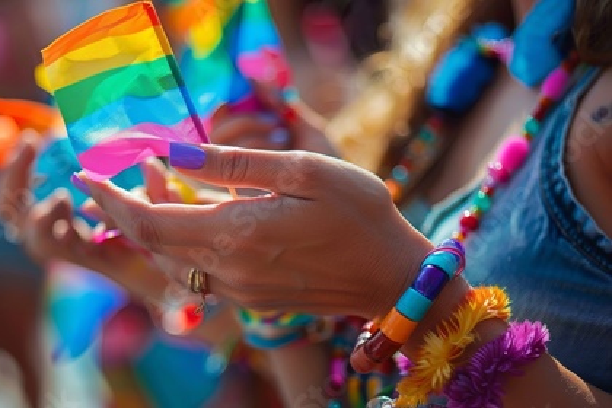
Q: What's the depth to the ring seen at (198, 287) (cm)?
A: 56.6 cm.
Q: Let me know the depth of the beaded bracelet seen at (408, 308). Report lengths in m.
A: Around 0.518 m.
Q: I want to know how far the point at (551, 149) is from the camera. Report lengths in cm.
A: About 60.4 cm from the camera.
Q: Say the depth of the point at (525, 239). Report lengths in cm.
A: The depth is 59.2 cm.
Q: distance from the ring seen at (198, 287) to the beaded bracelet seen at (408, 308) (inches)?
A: Best guess: 3.9 in.
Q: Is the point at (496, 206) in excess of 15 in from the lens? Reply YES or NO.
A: YES
